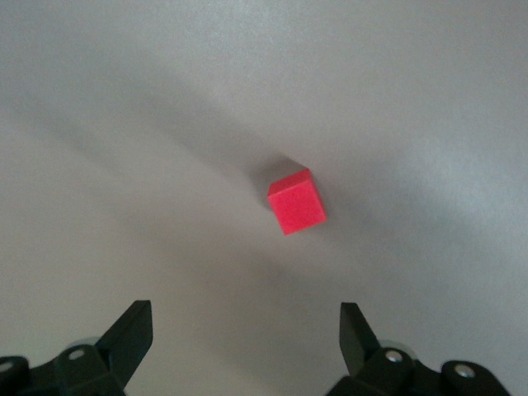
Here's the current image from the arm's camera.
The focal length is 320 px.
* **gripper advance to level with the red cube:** 5.8 centimetres.
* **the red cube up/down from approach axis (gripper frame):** Up: 5.6 centimetres.
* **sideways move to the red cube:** Right: 3.1 centimetres.
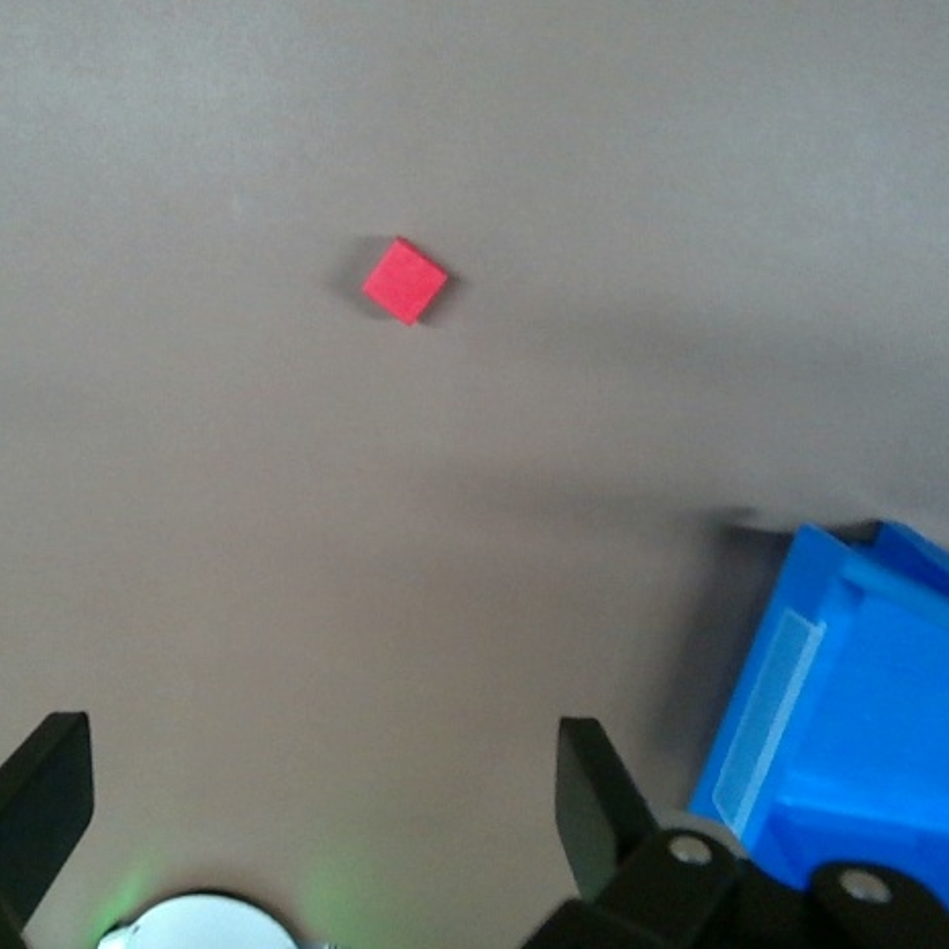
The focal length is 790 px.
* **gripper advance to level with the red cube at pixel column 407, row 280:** 26.8 centimetres.
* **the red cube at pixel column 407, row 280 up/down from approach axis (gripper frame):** Up: 13.8 centimetres.
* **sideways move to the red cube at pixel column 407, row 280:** Right: 2.6 centimetres.
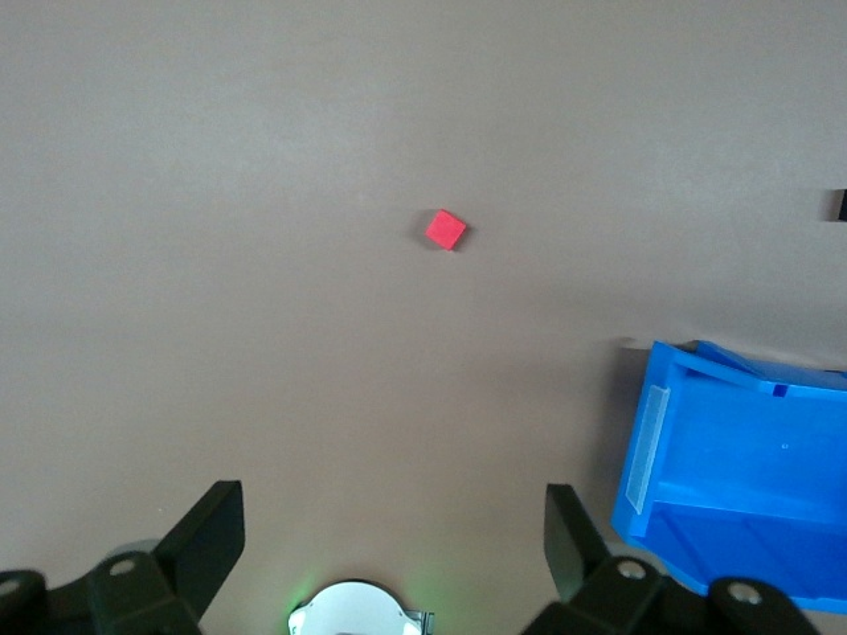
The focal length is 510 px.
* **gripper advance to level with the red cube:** 41.3 centimetres.
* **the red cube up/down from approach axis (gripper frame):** Up: 12.9 centimetres.
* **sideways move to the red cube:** Right: 3.0 centimetres.
